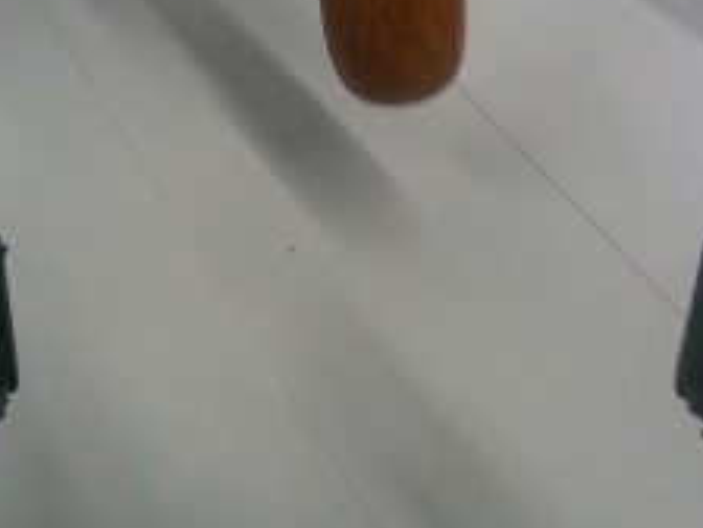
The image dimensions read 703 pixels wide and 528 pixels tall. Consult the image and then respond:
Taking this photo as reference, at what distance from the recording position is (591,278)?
18.5 centimetres

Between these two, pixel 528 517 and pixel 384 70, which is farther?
pixel 528 517

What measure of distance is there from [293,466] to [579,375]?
0.241 feet

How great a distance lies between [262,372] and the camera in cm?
17.7

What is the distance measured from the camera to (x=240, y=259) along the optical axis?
7.41 inches

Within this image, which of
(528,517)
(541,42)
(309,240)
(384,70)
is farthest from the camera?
(541,42)

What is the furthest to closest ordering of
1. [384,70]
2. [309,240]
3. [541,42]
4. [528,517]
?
[541,42], [309,240], [528,517], [384,70]

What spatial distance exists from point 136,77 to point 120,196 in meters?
0.044

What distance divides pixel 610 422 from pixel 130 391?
0.119 meters

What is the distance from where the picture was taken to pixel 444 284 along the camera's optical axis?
0.608 feet

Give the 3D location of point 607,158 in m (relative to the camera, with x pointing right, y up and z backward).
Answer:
(0.071, 0.030, -0.198)

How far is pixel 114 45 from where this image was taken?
218 mm

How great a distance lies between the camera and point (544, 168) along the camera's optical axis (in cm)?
19.7

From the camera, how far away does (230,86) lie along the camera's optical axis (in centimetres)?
21.1

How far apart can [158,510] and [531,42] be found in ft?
0.563

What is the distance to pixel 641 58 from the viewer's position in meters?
0.211

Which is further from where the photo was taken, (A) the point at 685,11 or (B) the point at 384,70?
(A) the point at 685,11

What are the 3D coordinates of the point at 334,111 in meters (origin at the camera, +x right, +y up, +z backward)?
(-0.006, 0.046, -0.206)

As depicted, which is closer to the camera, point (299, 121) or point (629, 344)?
point (629, 344)

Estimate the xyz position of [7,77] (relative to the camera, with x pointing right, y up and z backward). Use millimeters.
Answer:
(-115, 62, -214)

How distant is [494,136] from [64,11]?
15.1cm

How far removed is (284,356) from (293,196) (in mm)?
47

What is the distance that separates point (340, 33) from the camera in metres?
0.130
